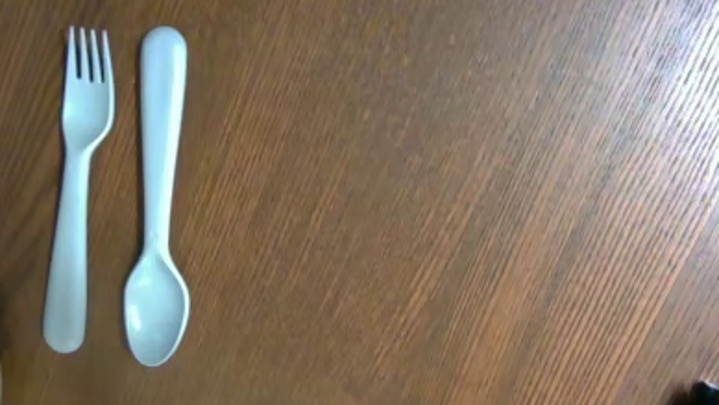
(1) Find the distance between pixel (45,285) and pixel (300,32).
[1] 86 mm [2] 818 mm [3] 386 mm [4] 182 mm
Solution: [4]
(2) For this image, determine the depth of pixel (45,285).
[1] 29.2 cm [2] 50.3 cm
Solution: [1]
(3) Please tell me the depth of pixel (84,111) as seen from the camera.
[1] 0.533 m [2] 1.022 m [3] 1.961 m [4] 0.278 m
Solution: [4]
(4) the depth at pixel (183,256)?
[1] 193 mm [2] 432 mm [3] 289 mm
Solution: [3]
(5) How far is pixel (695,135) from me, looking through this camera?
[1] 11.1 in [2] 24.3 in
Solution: [1]
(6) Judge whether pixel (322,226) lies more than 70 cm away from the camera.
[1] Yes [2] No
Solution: [2]
